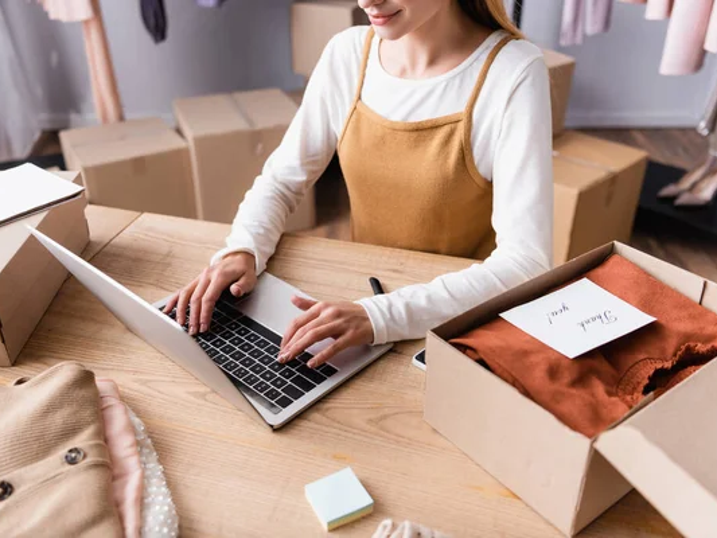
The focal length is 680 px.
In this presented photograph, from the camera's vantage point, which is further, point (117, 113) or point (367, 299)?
point (117, 113)

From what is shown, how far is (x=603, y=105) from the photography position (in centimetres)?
346

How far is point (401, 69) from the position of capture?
1185mm

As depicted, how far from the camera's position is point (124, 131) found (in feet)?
8.03

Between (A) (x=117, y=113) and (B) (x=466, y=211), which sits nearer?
(B) (x=466, y=211)

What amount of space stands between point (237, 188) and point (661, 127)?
2.28 m

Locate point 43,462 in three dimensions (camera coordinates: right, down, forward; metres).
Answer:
(-0.29, 0.18, 0.63)

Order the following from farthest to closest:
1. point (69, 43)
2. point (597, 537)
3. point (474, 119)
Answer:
point (69, 43) > point (474, 119) > point (597, 537)

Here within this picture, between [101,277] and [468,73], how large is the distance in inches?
27.0

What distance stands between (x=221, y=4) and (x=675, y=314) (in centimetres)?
250

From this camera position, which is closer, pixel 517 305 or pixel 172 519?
pixel 172 519

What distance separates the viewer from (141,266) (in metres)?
1.04

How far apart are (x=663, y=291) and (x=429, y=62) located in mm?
596

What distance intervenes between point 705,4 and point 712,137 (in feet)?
1.50

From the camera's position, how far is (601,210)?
225 cm

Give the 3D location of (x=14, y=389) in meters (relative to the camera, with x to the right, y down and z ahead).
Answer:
(-0.37, 0.13, 0.73)

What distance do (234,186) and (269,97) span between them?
0.44 meters

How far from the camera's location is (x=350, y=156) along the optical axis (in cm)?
123

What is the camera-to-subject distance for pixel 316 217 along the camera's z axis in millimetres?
2696

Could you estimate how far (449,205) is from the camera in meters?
1.20

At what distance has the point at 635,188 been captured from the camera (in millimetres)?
2400

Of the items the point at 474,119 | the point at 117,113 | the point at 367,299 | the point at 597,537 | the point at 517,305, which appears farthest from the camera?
the point at 117,113

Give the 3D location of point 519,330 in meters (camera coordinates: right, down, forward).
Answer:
(0.17, 0.06, 0.70)
